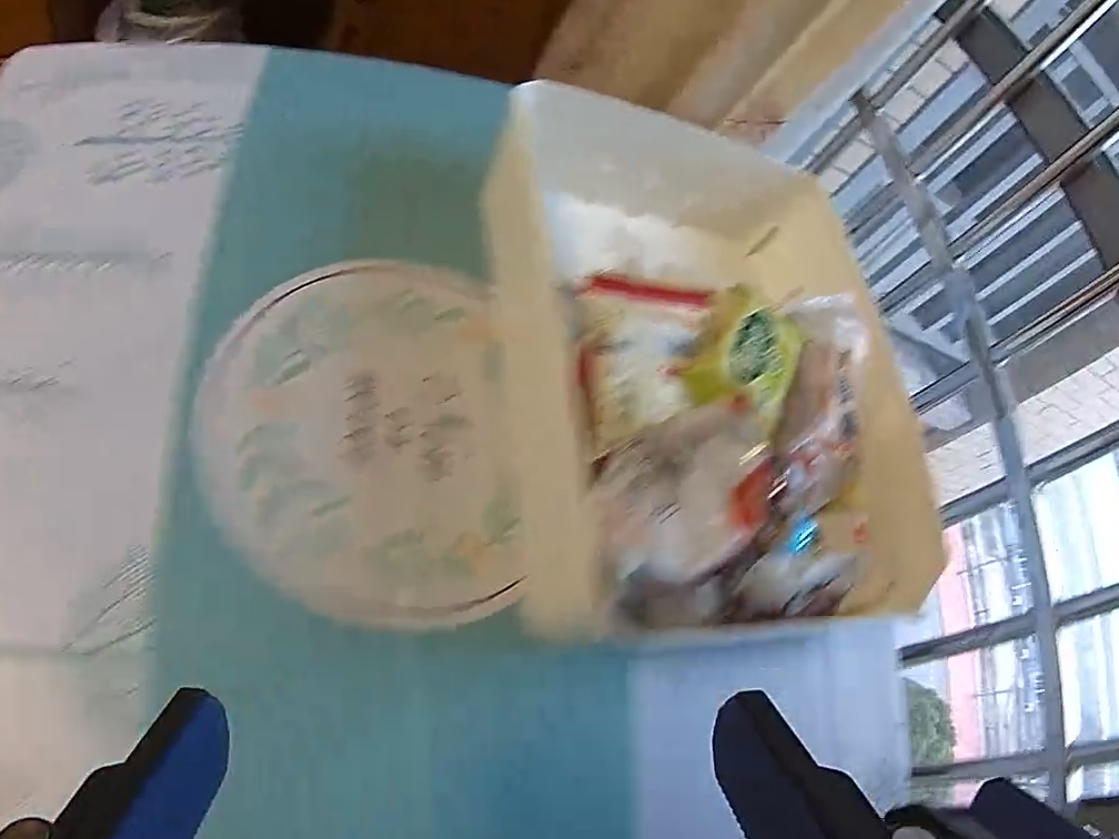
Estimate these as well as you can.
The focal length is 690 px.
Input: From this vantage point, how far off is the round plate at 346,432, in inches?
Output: Roughly 13.3in from the viewpoint.
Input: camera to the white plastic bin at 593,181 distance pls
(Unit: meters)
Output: That's 0.420m.
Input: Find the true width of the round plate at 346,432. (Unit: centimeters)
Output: It measures about 15.5cm.
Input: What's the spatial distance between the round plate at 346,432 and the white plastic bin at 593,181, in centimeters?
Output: The distance is about 25.1cm.
